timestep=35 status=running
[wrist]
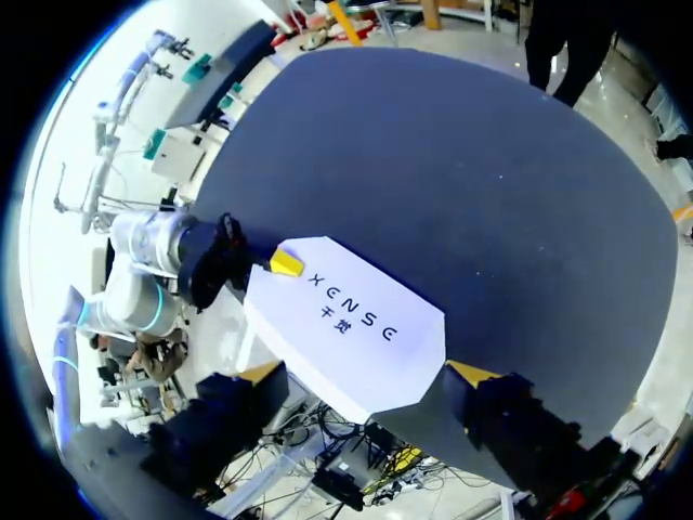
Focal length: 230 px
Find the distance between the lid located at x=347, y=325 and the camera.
Around 25 cm.

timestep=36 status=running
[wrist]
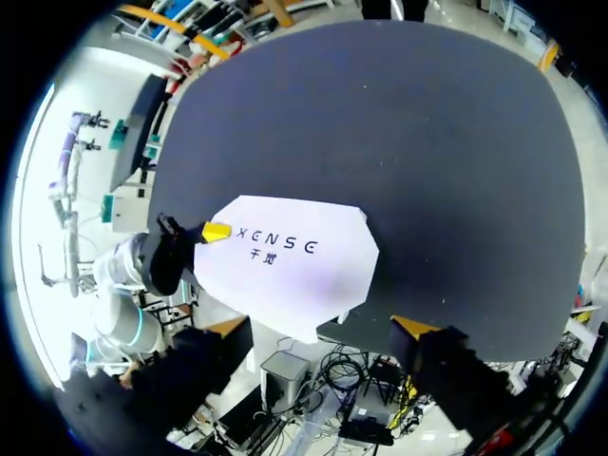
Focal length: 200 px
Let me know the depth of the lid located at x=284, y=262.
Around 23 cm.

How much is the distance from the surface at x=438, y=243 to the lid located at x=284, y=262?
Around 20 cm.

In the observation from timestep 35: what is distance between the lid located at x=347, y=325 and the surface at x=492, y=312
Around 19 cm.

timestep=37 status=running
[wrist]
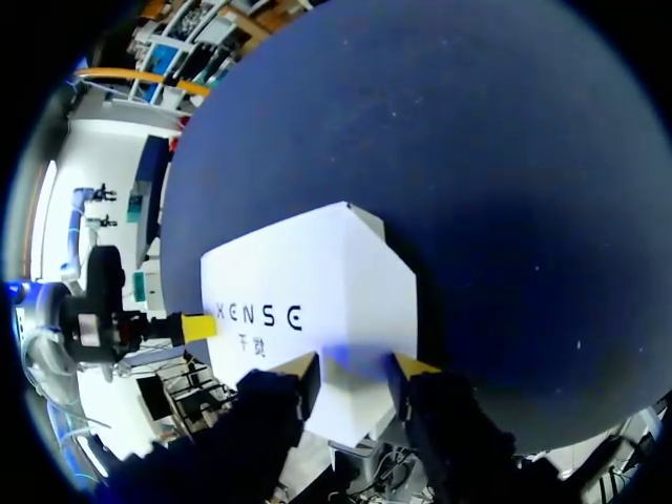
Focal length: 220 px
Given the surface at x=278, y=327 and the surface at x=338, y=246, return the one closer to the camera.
The surface at x=338, y=246.

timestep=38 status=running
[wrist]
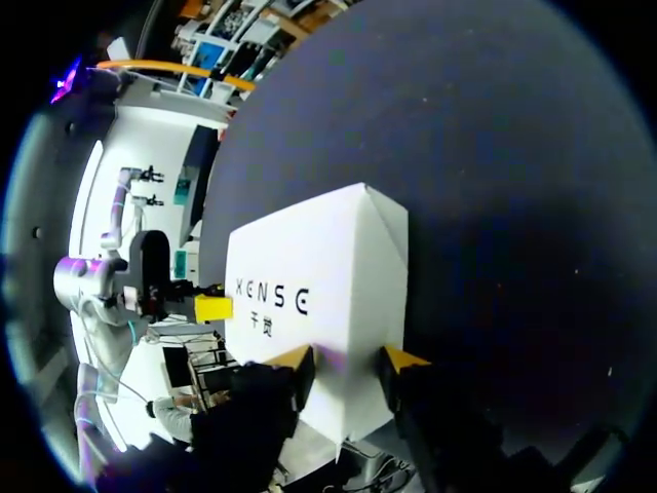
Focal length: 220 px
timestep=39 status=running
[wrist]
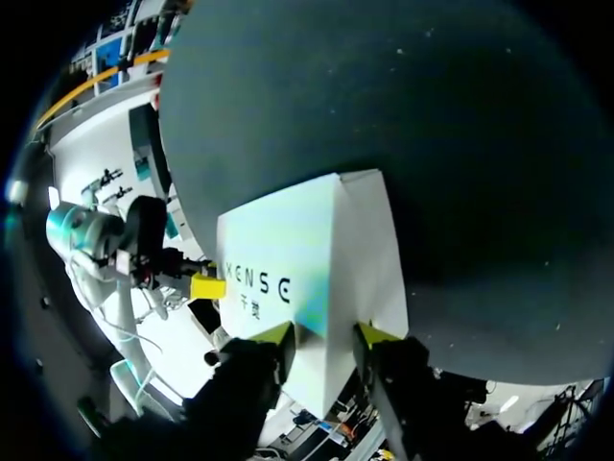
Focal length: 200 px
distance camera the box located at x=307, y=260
Around 10 cm.

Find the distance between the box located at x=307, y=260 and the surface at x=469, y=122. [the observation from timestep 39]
Around 11 cm.

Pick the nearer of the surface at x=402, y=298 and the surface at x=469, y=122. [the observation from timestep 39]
The surface at x=469, y=122.

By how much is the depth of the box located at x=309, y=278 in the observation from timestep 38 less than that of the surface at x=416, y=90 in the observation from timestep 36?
11 cm.

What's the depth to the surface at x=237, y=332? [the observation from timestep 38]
Around 19 cm.

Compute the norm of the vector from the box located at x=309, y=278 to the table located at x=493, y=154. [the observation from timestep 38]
Around 13 cm.

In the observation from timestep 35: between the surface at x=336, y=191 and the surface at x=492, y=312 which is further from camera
The surface at x=336, y=191.

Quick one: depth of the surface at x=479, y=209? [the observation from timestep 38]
Around 10 cm.

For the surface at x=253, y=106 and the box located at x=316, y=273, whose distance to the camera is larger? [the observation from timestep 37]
The surface at x=253, y=106.

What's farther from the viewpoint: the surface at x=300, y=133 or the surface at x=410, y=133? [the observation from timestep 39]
The surface at x=300, y=133.

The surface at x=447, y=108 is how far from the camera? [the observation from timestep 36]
Around 21 cm.

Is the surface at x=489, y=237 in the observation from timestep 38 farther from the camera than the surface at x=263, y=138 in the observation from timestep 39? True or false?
False.

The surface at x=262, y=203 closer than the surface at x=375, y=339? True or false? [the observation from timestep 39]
False.

